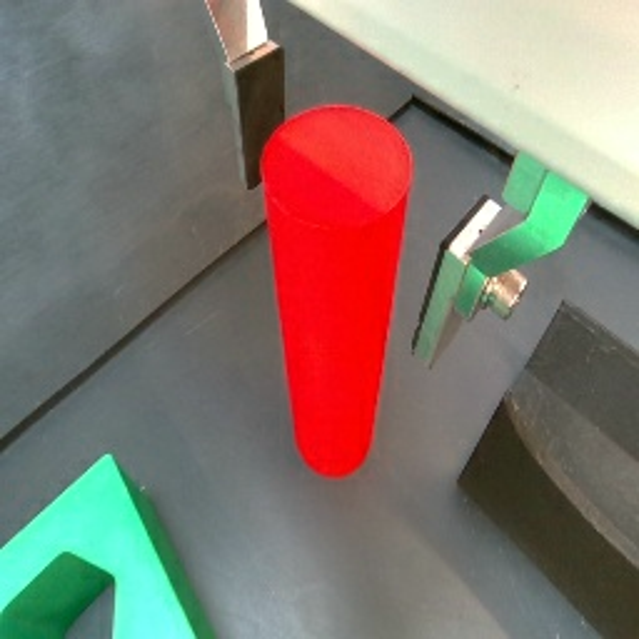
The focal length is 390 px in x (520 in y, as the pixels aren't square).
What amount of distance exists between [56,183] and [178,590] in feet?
0.683

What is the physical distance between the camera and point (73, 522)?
178 mm

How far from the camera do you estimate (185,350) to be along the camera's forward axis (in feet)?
0.918

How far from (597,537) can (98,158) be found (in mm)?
324

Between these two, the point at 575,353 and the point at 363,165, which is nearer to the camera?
the point at 363,165

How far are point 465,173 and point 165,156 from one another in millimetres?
260

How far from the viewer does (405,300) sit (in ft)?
0.963

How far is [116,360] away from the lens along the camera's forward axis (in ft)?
0.913

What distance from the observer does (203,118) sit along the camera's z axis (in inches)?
11.82

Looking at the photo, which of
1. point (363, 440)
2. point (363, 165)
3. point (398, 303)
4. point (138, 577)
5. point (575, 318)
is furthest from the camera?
point (398, 303)

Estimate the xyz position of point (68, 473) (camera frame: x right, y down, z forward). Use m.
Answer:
(-0.151, 0.070, 0.241)

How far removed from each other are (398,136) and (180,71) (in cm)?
22.3

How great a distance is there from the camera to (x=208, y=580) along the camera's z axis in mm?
211

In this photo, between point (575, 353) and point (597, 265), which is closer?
point (575, 353)

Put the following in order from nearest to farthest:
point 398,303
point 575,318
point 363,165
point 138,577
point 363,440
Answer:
1. point 363,165
2. point 138,577
3. point 363,440
4. point 575,318
5. point 398,303

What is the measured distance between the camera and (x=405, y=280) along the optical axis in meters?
0.302

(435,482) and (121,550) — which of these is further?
(435,482)

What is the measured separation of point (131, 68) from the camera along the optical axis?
274mm

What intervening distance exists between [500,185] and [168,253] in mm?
287

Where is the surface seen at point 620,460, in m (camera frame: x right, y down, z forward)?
(0.179, 0.060, 0.224)

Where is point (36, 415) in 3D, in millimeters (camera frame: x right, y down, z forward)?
(-182, 46, 255)

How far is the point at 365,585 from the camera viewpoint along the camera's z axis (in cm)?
20.7

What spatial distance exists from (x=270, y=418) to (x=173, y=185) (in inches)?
5.89
